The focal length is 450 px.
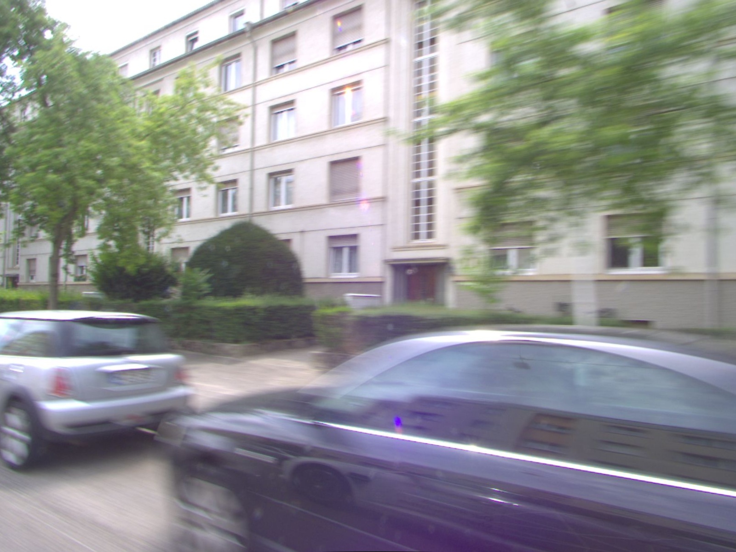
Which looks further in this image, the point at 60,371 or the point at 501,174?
the point at 501,174

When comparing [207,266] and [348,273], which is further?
[348,273]

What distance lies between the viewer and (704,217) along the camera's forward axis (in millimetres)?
12023

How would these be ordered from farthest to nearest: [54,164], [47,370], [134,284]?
[134,284]
[54,164]
[47,370]

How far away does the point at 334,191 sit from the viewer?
62.7 feet

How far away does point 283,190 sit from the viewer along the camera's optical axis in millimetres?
20769

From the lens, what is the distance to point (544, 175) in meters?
7.64

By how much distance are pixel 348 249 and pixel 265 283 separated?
572cm

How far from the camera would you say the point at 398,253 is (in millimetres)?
17193

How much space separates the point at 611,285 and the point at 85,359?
43.2 ft

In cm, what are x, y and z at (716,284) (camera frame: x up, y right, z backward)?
(-20, 919, -1173)

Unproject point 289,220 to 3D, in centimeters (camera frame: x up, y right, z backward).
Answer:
(239, -347, -2013)

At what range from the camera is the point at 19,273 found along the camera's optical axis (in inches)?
1372

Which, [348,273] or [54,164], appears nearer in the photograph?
[54,164]

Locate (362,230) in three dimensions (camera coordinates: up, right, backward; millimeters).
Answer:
(1751, -204, -18023)

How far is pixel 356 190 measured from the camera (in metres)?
18.5

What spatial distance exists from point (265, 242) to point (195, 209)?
11349 mm

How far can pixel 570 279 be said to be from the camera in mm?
13666

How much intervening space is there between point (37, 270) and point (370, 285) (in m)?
29.5

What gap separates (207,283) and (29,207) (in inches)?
204

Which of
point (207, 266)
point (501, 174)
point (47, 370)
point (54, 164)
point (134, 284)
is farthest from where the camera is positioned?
point (134, 284)

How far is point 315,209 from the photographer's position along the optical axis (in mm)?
19379

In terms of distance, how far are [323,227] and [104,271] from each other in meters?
8.79
